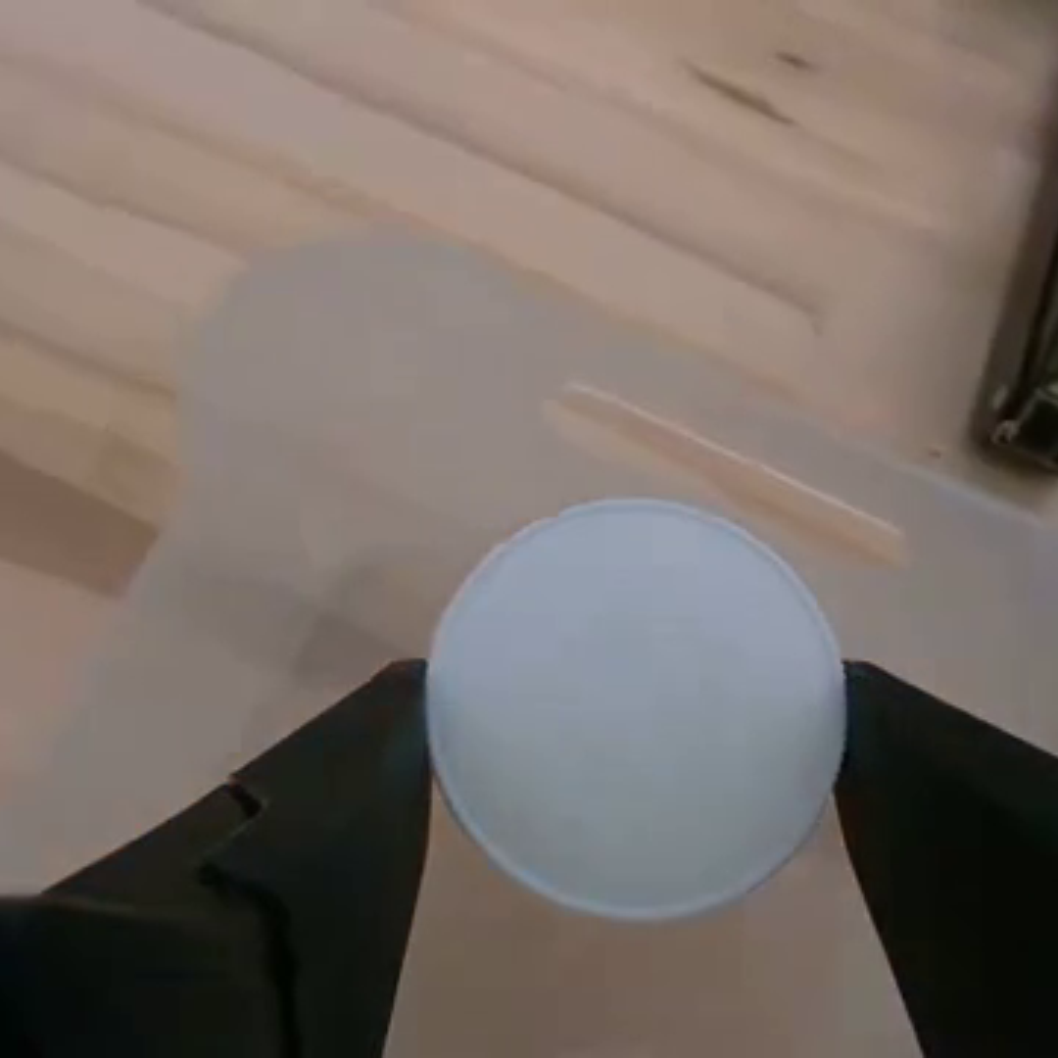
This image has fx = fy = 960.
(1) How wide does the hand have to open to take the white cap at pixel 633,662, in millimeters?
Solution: 43
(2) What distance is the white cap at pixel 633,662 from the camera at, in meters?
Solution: 0.097
